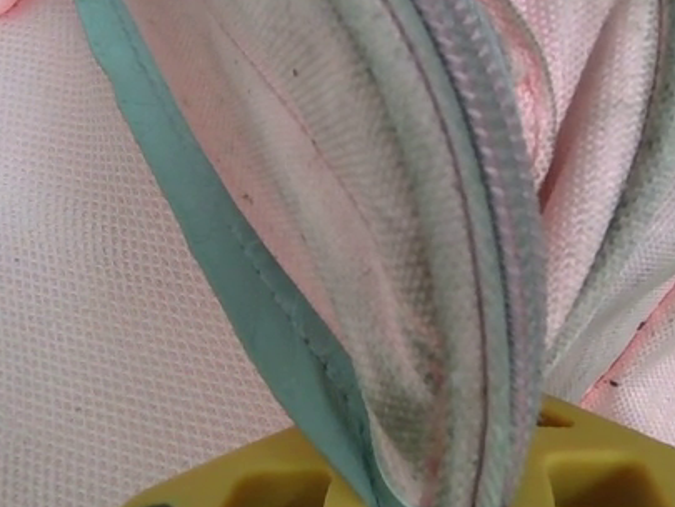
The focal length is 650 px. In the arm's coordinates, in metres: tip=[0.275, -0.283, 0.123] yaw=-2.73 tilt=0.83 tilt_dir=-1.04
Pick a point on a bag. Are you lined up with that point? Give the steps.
Bag: at (299, 84)
Going straight down, the gripper lands at: (433, 421)
Error right in the image ~ -0.009 m
Error up in the image ~ 0.031 m
Image right, in the arm's axes = (cos(yaw), sin(yaw)) = (cos(-2.73), sin(-2.73)) = (-0.916, -0.400)
Image up, in the arm's axes = (-sin(yaw), cos(yaw)) = (0.400, -0.916)
Move = error right * image right + error up * image up = -0.009 * (-0.916, -0.400) + 0.031 * (0.400, -0.916) = (0.021, -0.025) m
New position = tip + move = (0.275, -0.283) + (0.021, -0.025) = (0.296, -0.308) m
Length of the move = sqrt(0.021**2 + (-0.025)**2) = 0.033 m
Lined up (within 0.02 m)? 0.033 >= 0.02, so no
